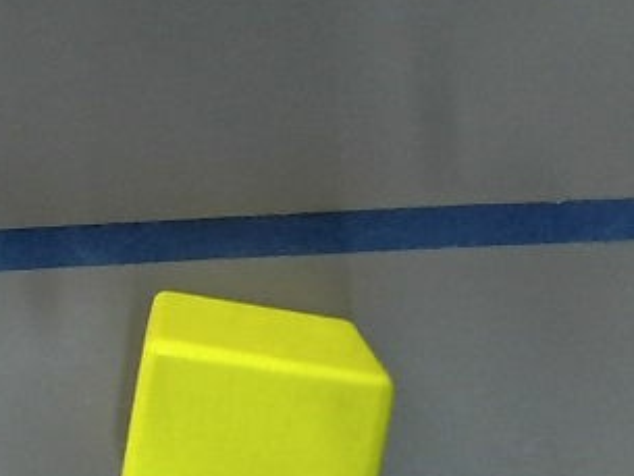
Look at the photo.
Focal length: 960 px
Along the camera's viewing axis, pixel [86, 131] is 21.4 centimetres out.
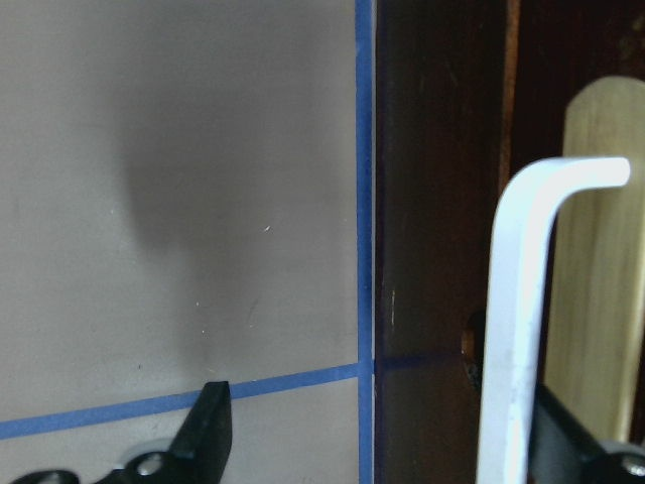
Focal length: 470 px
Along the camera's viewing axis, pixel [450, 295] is 21.1 centimetres out.
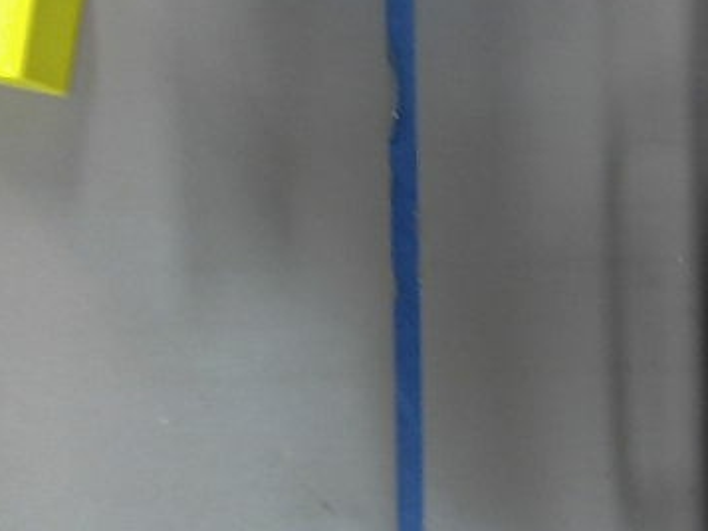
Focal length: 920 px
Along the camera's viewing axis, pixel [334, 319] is 32.7 centimetres out.
